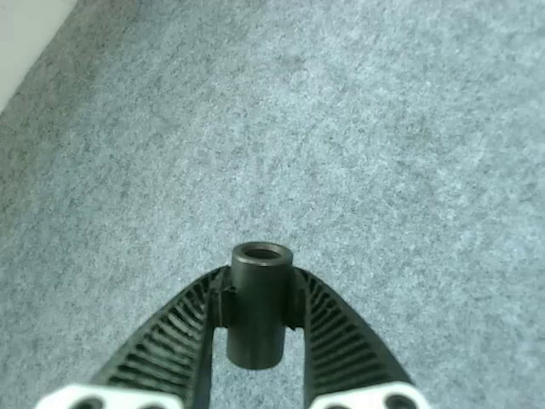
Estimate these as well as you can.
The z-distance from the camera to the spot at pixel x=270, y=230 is 21.1 cm.
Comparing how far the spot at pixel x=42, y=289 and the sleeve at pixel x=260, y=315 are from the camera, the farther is the spot at pixel x=42, y=289.
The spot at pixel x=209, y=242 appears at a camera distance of 22.4 cm.
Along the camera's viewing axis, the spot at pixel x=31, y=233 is 29.2 cm out.
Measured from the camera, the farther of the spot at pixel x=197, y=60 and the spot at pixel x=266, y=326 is the spot at pixel x=197, y=60.
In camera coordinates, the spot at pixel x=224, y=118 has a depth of 25.0 cm.
